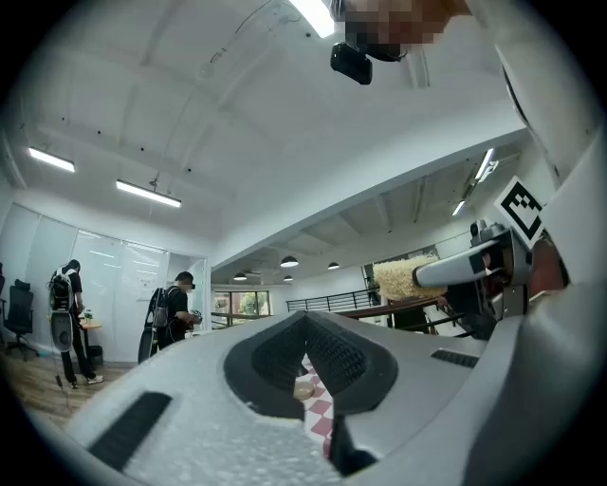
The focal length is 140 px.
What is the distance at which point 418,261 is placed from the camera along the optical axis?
152 millimetres

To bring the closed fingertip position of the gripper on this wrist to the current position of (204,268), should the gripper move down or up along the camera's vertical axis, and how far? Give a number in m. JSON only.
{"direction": "down", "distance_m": 0.629}

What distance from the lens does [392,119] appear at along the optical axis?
1312 mm

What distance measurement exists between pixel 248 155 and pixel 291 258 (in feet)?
9.321

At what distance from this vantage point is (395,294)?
15.6cm

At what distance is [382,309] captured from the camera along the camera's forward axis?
3.671 ft

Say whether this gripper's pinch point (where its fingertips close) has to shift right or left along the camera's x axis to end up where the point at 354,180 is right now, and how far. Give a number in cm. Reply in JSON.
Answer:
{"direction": "right", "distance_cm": 57.0}

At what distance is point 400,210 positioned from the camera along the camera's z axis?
4879mm

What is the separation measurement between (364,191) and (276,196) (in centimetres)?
141.6

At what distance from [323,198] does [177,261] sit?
359.1cm

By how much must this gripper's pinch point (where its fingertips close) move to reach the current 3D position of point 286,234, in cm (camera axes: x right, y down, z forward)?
(-25.5, -14.8, 206.7)

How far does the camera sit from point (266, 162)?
274.2 cm

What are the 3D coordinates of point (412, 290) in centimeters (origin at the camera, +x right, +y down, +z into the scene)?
(13.0, 6.0, 14.2)

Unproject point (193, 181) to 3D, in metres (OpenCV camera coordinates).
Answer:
(-2.360, -1.286, 2.532)

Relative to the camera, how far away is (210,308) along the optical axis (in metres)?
2.943

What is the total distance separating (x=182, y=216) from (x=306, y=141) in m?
3.366

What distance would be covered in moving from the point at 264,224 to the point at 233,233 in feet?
3.581

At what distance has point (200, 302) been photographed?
294.0cm

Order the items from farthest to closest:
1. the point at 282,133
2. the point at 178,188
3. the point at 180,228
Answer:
the point at 180,228 > the point at 178,188 > the point at 282,133

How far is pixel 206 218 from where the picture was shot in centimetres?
345.6

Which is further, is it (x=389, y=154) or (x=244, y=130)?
(x=244, y=130)

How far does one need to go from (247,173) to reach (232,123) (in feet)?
3.702

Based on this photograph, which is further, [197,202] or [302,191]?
[197,202]

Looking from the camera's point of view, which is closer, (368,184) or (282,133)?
(368,184)

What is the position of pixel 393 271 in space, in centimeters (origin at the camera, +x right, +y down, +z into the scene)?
(11.3, 3.9, 16.0)

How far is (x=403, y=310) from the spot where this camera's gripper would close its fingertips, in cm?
136.2

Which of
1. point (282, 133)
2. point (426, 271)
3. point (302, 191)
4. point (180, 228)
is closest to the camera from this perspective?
point (426, 271)
